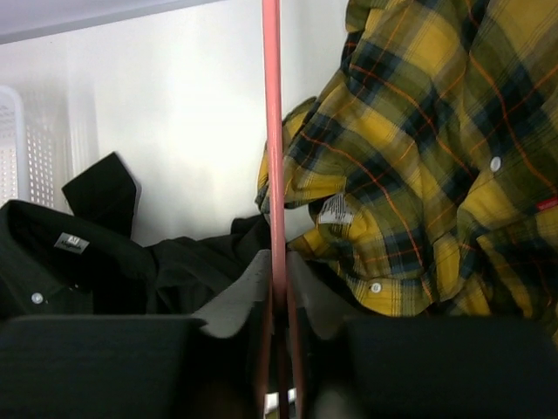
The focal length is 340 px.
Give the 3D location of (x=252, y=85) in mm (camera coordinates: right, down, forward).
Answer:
(-47, -199, 529)

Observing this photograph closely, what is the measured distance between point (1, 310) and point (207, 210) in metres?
0.270

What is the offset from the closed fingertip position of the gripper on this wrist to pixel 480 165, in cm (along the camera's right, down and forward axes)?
(19.8, -6.7, 18.5)

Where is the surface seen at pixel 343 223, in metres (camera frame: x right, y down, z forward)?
(0.080, 0.013, 0.451)

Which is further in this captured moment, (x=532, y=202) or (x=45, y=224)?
(x=45, y=224)

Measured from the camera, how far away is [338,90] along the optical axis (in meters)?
0.464

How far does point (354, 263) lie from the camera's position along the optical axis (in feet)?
1.440

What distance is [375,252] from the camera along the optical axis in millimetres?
442

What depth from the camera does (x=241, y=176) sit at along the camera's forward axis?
1.686 ft

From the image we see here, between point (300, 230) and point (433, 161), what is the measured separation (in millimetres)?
199

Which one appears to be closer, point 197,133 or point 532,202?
point 532,202

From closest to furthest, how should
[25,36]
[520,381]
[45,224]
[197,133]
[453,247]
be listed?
[520,381]
[45,224]
[453,247]
[197,133]
[25,36]

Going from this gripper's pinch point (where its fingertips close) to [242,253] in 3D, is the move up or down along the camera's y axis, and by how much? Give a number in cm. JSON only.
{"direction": "down", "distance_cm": 3.1}

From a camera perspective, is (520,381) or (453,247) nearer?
(520,381)

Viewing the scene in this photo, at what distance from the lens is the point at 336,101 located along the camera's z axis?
459 millimetres

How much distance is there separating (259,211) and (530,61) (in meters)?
0.351

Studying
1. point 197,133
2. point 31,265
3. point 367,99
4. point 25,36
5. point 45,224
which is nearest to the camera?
point 31,265

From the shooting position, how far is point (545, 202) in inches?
10.82

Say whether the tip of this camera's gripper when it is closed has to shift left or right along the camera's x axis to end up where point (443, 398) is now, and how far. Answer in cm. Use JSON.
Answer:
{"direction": "right", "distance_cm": 1.6}

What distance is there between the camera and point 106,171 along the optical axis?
536 millimetres

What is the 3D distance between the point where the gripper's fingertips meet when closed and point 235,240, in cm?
30.4

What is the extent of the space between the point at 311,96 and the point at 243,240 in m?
0.243

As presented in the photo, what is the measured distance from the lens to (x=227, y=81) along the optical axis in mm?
536

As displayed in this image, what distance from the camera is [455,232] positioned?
0.419 m

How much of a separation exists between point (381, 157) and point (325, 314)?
36.8 centimetres

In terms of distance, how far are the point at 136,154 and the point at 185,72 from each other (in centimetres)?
15.5

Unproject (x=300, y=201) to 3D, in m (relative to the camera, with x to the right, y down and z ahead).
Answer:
(0.023, -0.016, 0.449)
